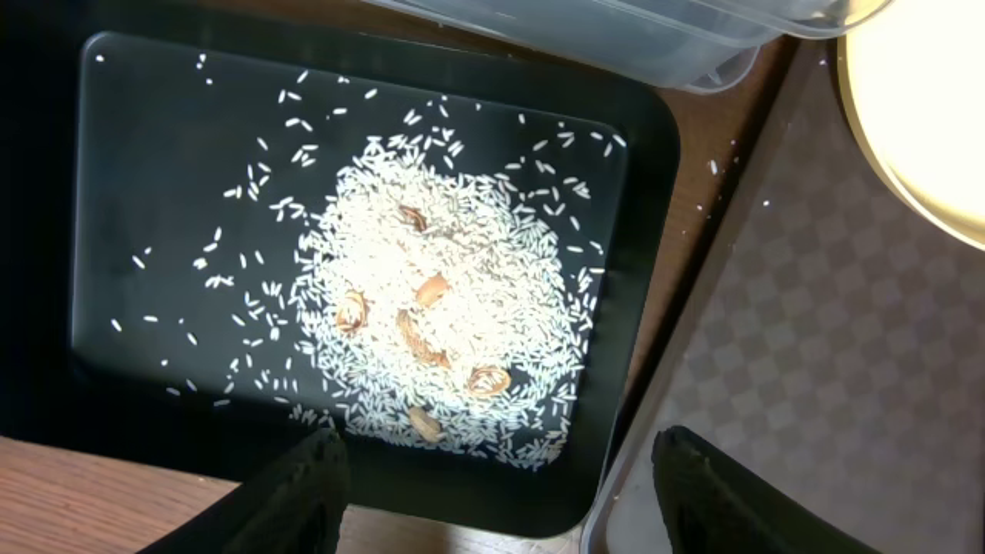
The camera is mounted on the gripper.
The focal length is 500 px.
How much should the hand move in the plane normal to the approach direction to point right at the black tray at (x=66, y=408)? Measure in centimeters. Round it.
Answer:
20 cm left and 9 cm down.
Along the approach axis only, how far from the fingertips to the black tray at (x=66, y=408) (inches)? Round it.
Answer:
Approximately 4 in.
